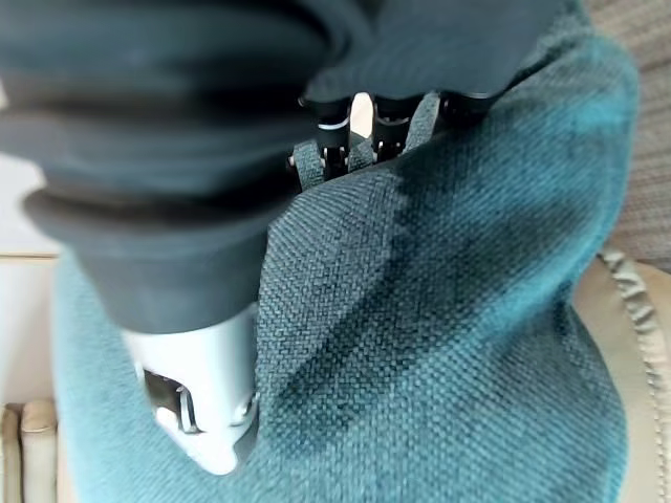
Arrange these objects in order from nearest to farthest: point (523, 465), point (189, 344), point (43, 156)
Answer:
1. point (43, 156)
2. point (189, 344)
3. point (523, 465)

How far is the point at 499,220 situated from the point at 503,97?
41mm

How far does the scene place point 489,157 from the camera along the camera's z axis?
10.9cm

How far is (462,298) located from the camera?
3.99 inches

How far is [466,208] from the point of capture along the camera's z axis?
10.9 centimetres

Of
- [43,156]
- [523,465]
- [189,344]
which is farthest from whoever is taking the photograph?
[523,465]

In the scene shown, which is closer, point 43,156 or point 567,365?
point 43,156

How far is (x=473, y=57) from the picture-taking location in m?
0.071

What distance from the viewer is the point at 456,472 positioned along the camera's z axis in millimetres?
95

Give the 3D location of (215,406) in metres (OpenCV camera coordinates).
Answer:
(-0.024, 0.032, 0.078)

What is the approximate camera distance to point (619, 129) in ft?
0.366

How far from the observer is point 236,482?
0.108 metres

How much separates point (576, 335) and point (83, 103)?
0.137 metres

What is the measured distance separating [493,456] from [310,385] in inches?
2.17

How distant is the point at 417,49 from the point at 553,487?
113mm

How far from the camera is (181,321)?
6.6cm

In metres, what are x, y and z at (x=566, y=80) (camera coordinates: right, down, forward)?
(0.078, -0.060, 0.105)

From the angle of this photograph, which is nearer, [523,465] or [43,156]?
[43,156]

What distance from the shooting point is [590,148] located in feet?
0.354

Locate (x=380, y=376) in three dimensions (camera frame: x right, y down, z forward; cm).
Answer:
(1.9, 3.3, 10.4)

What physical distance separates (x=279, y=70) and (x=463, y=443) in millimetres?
104

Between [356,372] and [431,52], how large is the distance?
86mm

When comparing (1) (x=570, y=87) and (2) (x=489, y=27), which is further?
(1) (x=570, y=87)
